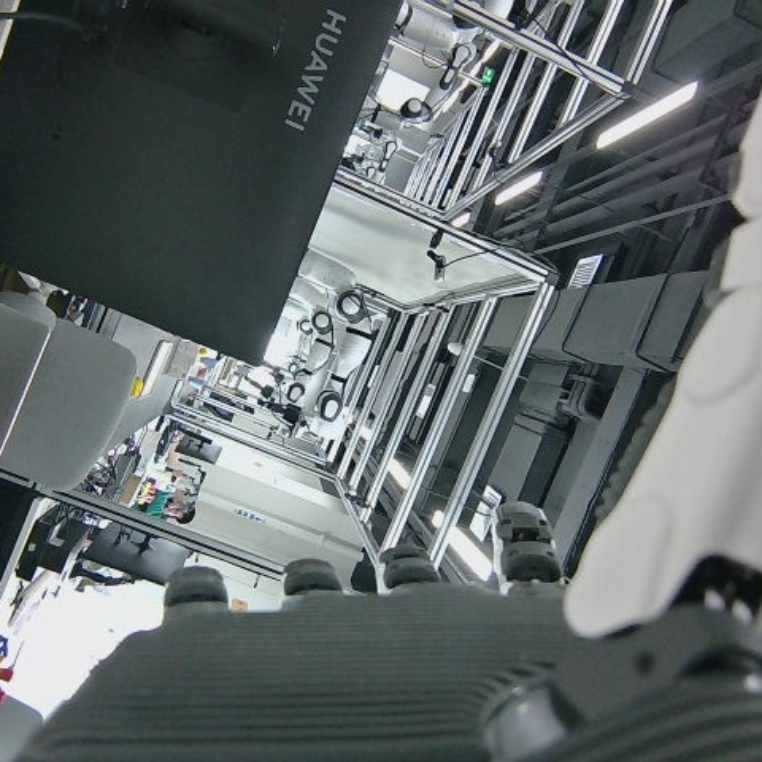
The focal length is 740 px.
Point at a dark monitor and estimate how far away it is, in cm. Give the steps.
Location: (153, 162)
Edge pixels: (3, 58), (328, 185)
Apparent size = sqrt((328 - 3)^2 + (185 - 58)^2) = 349 px
Real size: about 31.3 cm
Depth = focal length * real size / apparent size = 740 * 31.3 / 349 = 66.4 cm
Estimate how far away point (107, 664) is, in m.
0.097
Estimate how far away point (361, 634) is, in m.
0.103
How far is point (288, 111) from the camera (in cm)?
65.7
